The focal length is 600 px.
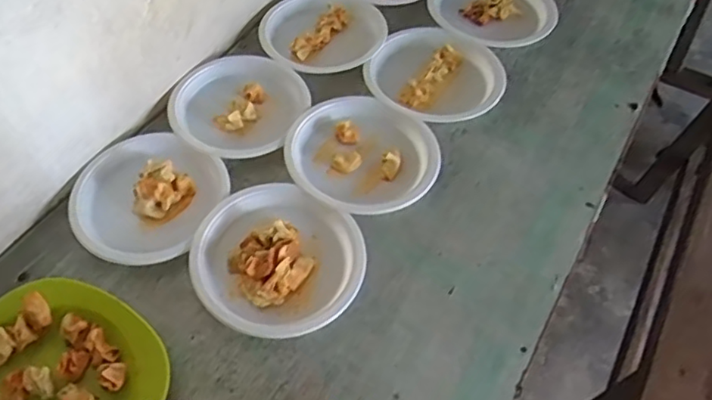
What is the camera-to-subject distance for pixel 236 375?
65.2 cm

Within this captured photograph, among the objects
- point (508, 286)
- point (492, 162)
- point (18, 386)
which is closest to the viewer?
point (18, 386)

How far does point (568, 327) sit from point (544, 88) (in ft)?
2.786

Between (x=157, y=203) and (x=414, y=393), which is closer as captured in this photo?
(x=414, y=393)

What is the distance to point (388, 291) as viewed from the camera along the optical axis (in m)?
0.718

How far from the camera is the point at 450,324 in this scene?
705 millimetres

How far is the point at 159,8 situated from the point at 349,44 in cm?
33.6

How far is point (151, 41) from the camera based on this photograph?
790 mm

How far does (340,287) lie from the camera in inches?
28.02

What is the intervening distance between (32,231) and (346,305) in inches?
16.69

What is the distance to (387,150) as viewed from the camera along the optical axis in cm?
81.6

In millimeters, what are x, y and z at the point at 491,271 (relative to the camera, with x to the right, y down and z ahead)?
(158, 83, 747)

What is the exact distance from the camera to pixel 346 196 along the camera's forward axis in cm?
78.8

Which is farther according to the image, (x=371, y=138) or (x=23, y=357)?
(x=371, y=138)

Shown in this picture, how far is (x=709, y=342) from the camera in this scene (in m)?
1.011

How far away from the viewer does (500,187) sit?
2.667ft

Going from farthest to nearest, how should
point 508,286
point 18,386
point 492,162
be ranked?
point 492,162 → point 508,286 → point 18,386

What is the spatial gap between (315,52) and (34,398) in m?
0.646

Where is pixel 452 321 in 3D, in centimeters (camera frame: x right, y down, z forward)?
(10.6, 13.6, 70.6)

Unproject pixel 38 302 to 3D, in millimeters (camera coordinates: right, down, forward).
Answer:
(-360, 118, 651)

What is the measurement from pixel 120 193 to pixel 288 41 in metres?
0.373

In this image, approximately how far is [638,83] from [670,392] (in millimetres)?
443

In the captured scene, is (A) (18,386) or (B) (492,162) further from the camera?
(B) (492,162)
